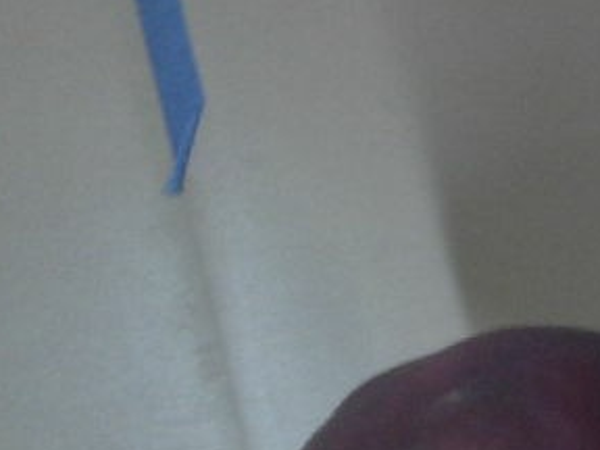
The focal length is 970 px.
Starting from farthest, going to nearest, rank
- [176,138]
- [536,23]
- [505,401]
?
[176,138]
[536,23]
[505,401]

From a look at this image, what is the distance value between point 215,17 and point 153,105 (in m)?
0.024

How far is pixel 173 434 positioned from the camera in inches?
9.35

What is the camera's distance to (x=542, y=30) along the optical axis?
204 mm

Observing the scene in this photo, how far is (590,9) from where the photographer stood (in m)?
0.201

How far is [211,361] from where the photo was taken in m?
0.232

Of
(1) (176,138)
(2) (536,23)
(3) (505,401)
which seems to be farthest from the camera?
(1) (176,138)

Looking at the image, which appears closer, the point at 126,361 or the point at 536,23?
the point at 536,23

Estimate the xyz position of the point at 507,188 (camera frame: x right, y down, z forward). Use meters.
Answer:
(0.046, -0.008, 0.211)

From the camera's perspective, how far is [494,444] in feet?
0.466

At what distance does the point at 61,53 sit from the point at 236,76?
40 millimetres

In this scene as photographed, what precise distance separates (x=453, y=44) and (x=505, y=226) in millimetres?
42

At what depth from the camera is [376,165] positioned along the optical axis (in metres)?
0.216

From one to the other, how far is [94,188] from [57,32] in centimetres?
3.6

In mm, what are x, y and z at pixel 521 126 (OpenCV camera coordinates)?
(48, -22, 208)

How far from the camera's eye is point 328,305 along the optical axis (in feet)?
0.736

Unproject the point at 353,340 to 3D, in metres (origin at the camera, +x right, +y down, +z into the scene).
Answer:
(0.012, 0.027, 0.225)

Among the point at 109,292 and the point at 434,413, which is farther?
the point at 109,292

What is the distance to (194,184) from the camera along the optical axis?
22.5cm

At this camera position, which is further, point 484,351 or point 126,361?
point 126,361

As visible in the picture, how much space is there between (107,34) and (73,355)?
0.246 feet

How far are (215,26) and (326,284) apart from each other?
63 millimetres

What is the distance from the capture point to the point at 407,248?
0.716ft
